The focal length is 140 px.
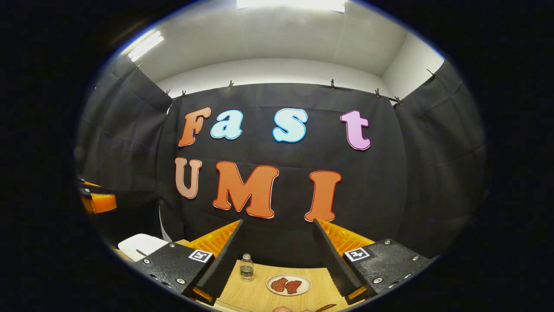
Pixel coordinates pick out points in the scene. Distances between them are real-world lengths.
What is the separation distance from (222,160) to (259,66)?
165.4cm

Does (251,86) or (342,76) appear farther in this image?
(342,76)

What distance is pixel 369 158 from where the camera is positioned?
0.62 metres

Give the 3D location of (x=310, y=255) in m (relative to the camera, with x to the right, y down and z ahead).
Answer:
(0.169, 0.588, 0.545)

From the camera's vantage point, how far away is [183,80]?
1.51m

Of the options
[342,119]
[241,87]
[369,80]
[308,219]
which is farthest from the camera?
[369,80]

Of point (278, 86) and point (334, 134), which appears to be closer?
point (334, 134)

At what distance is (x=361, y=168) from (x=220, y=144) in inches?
30.14

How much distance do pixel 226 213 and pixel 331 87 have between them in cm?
108.8

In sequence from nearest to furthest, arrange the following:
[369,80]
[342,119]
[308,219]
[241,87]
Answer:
[308,219] < [342,119] < [241,87] < [369,80]

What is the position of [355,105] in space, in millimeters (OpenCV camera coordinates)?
(490, -381, 710)

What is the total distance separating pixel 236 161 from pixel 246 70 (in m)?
1.58

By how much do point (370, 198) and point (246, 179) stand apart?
25.84 inches

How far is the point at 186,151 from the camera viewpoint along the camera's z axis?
0.72 metres

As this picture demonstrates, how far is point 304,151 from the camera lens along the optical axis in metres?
0.67

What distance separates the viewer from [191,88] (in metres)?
1.45

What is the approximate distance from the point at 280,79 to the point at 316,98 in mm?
952

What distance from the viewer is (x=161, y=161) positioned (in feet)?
2.23

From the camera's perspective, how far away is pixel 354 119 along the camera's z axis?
0.68 metres

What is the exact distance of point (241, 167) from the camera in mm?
683

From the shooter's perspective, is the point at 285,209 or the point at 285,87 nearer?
the point at 285,209

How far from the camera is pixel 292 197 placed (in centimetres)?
63.1

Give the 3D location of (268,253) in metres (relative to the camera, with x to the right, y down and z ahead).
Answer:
(-0.050, 0.583, 0.581)
